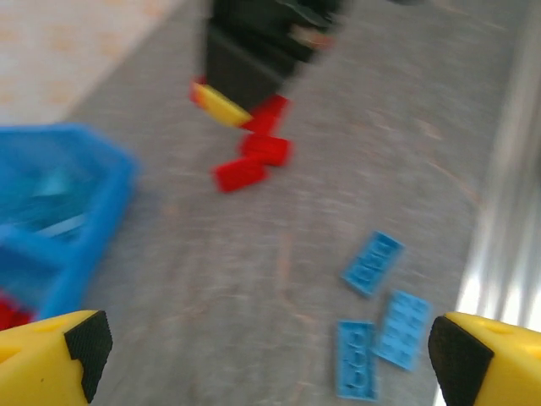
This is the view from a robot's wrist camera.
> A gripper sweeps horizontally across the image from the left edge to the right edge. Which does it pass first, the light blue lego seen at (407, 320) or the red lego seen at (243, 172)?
the red lego
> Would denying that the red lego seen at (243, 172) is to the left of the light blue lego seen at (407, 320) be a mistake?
yes
